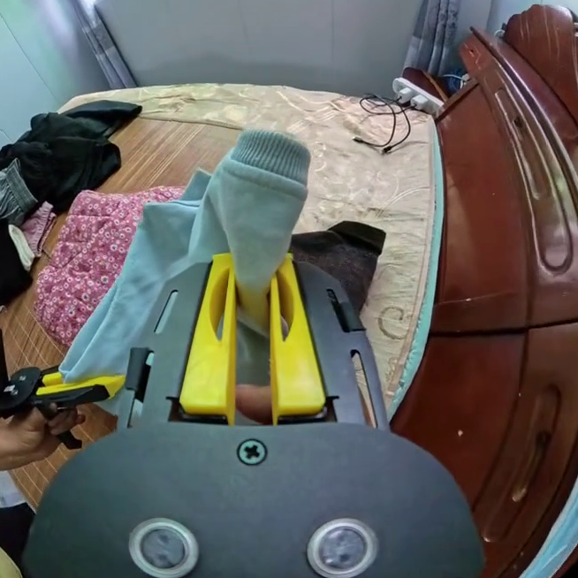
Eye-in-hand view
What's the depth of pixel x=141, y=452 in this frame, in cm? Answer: 4.3 centimetres
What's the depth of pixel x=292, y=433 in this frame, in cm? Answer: 5.2 centimetres
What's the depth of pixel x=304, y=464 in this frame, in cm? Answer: 4.7 centimetres
